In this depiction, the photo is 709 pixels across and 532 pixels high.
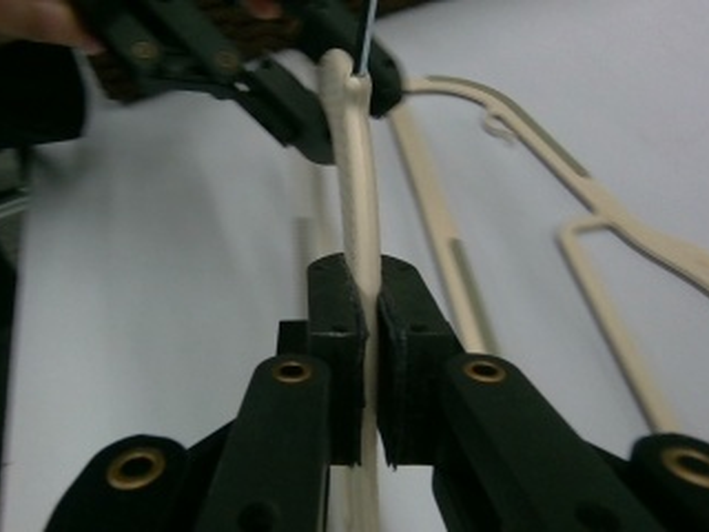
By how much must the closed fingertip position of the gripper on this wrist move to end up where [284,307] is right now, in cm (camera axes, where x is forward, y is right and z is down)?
(11.3, -3.3, 1.3)

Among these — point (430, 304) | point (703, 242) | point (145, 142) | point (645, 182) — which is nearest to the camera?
point (430, 304)

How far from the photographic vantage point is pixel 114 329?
22.7 cm

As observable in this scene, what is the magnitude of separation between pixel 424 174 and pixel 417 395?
0.657 ft

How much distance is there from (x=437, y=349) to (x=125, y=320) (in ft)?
0.647

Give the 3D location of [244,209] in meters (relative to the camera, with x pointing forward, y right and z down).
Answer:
(0.266, -0.062, -0.032)

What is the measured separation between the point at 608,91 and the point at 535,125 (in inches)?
2.03

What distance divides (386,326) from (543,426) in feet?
0.100

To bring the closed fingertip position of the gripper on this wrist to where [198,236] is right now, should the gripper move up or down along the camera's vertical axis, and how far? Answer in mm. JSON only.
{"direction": "up", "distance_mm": 23}

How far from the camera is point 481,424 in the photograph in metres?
0.062

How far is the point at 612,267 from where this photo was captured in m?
0.221

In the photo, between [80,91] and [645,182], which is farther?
[80,91]

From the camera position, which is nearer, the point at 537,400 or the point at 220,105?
the point at 537,400

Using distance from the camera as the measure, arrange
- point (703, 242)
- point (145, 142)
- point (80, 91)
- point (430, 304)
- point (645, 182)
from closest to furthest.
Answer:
point (430, 304) → point (703, 242) → point (645, 182) → point (80, 91) → point (145, 142)

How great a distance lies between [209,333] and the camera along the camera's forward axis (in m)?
0.221

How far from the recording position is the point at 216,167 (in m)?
0.289

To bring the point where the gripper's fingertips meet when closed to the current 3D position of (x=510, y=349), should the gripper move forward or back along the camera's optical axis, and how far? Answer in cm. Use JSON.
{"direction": "forward", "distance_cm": 9.0}

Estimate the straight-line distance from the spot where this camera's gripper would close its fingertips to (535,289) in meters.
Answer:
0.132

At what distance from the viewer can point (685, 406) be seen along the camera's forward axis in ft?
0.603

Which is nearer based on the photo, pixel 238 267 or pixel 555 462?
pixel 555 462

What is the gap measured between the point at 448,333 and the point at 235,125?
0.270 metres

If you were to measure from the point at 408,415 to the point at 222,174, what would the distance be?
0.775 feet

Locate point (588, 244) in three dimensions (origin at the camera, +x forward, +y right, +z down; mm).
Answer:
(229, 106, -10)

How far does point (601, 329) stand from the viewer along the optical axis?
0.205m

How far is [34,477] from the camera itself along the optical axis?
18.8 cm

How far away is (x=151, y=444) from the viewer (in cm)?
5.8

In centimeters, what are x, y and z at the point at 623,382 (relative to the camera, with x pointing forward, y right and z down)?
(19.2, 10.2, 4.4)
